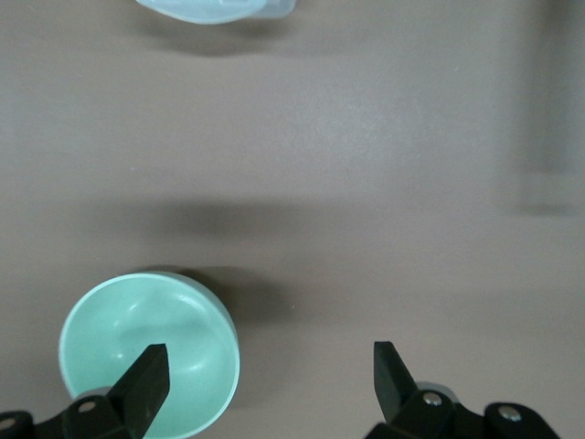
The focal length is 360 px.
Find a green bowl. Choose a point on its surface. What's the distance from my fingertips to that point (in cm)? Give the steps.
Where the fingertips would meet: at (271, 349), depth ≈ 16.4 cm
Green bowl: at (139, 310), depth ≈ 30.2 cm
Ahead = object depth − fingertip depth = 30.2 − 16.4 = 13.8 cm
Right of the fingertips ≈ -12.2 cm
Down from the fingertips ≈ 1.7 cm
Distance = √(ahead² + right² + down²) = √(13.8² + (-12.2)² + 1.7²) = 18.5 cm
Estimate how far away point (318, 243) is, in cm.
29.4
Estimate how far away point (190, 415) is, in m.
0.275
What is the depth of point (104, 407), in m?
0.104
